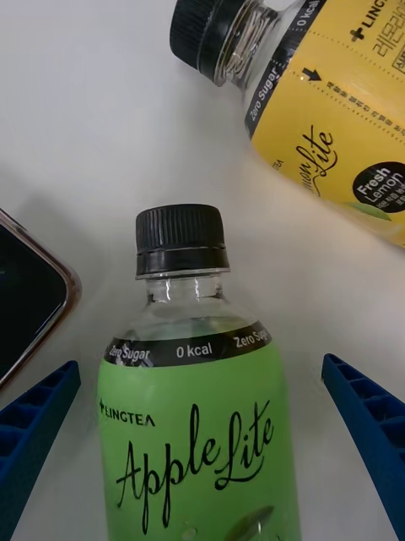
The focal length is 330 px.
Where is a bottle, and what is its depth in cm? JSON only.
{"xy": [194, 414], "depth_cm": 8.3}
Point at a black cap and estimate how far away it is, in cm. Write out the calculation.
Location: (172, 237)
Opposite edges: (136, 242), (223, 235)
Apparent span = √((223 - 136)² + (242 - 235)²) = 87 px
Real span ≈ 2.8 cm
Depth = focal length · real span / apparent span = 330 · 2.8 / 87 = 10.6 cm
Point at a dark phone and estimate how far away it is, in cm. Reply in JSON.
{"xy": [34, 292], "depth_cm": 10.8}
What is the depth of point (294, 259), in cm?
15.1
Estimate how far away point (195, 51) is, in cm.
11.8
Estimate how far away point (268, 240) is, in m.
0.15
